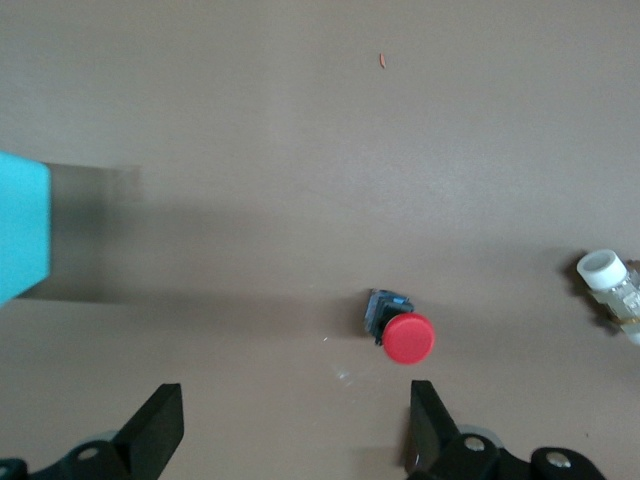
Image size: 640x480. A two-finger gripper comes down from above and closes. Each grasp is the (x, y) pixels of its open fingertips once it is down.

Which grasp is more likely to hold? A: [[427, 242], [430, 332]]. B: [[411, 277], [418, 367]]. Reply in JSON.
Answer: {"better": "B", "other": "slips"}

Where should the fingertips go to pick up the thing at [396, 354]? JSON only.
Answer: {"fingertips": [[368, 351], [425, 300]]}

